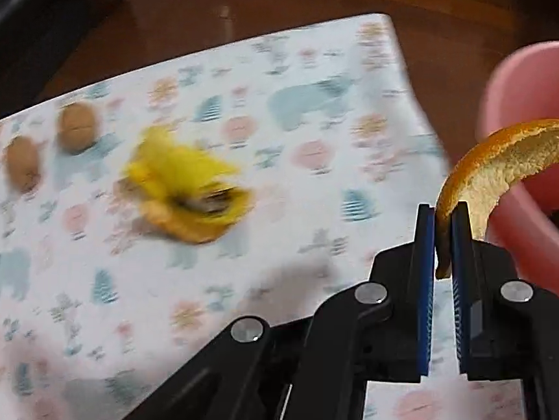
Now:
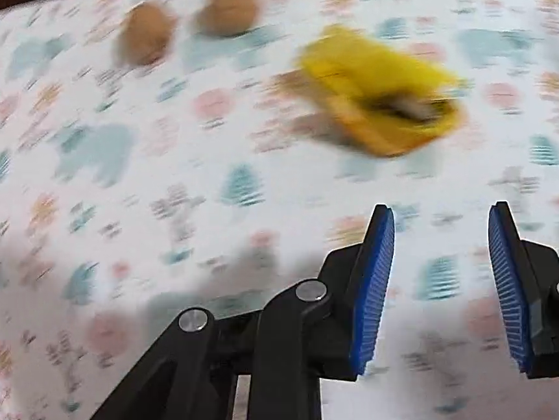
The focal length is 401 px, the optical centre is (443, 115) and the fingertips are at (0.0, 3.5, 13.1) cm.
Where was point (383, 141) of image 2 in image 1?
[191, 232]
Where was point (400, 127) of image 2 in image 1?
[199, 219]
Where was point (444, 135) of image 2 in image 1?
[245, 216]
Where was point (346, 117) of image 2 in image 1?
[160, 218]
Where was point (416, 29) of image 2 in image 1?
[232, 103]
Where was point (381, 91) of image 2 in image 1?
[176, 192]
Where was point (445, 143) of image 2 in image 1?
[250, 220]
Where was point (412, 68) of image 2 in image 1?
[189, 169]
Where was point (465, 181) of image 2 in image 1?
[273, 254]
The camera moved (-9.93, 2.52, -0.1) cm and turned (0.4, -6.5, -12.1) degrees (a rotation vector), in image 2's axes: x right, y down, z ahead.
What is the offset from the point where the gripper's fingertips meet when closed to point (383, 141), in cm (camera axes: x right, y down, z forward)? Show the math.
Match in image 1: (191, 232)
Lens distortion: too large to triangulate
Estimated depth: about 20.1 cm
Right of the camera = (x - centre x) * depth / focal length = (383 - 443) * 20.1 / 401 = -3.0 cm
Down from the camera = (y - centre y) * depth / focal length = (141 - 115) * 20.1 / 401 = 1.3 cm
From the fingertips = (right, down, depth) - fingertips = (-3.0, 1.3, 20.1) - (0.0, 3.5, 13.1) = (-3.0, -2.2, 7.0) cm
Is that point where the fingertips would close? no
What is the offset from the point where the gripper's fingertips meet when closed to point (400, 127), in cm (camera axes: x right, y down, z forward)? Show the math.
Match in image 1: (199, 219)
Lens distortion: too large to triangulate
Estimated depth: about 19.9 cm
Right of the camera = (x - centre x) * depth / focal length = (400 - 443) * 19.9 / 401 = -2.1 cm
Down from the camera = (y - centre y) * depth / focal length = (127 - 115) * 19.9 / 401 = 0.6 cm
From the fingertips = (right, down, depth) - fingertips = (-2.1, 0.6, 19.9) - (0.0, 3.5, 13.1) = (-2.1, -2.9, 6.8) cm
Is that point where the fingertips would close? no
